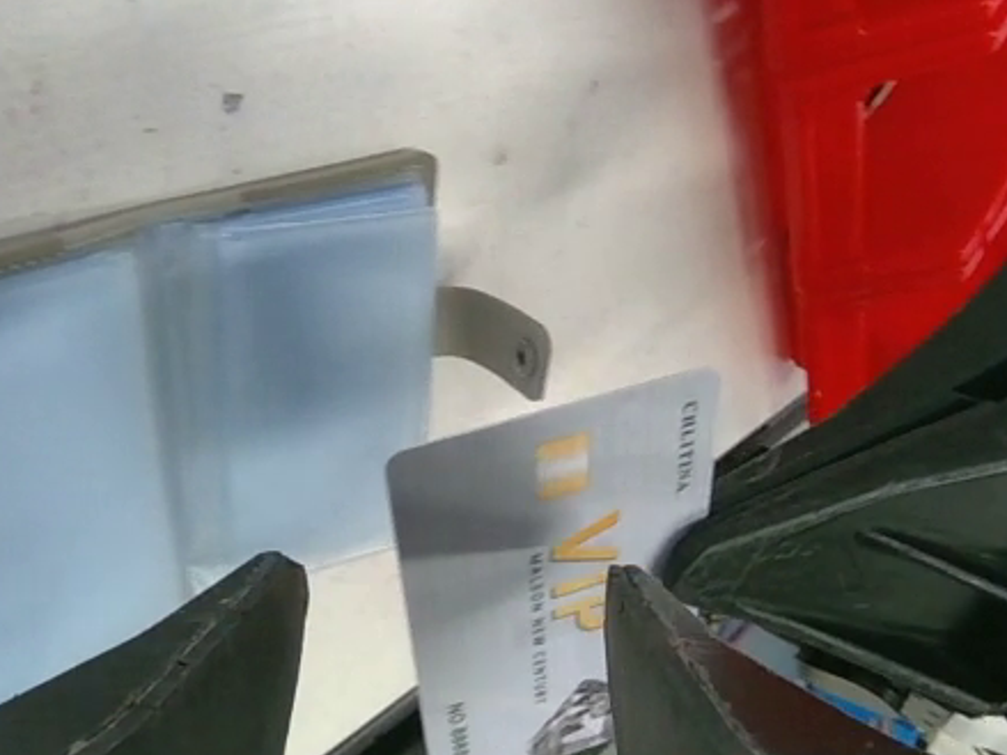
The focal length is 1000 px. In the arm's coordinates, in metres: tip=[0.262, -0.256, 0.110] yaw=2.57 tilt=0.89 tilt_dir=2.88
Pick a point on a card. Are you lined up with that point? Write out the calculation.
Card: at (558, 494)
Where the gripper would land if lowered vertically: (413, 557)
Error right in the image ≈ 0.021 m
Error up in the image ≈ 0.006 m
Image right, in the arm's axes = (cos(yaw), sin(yaw)) = (cos(2.57), sin(2.57)) = (-0.841, 0.541)
Image up, in the arm's axes = (-sin(yaw), cos(yaw)) = (-0.541, -0.841)
Move = error right × image right + error up × image up = 0.021 × (-0.841, 0.541) + 0.006 × (-0.541, -0.841) = (-0.021, 0.006) m
Goal = tip + move = (0.262, -0.256) + (-0.021, 0.006) = (0.241, -0.250) m
Distance to move = √((-0.021)² + 0.006²) = 0.022 m
Lined up (within 0.02 m)? 0.022 ≥ 0.02, so no
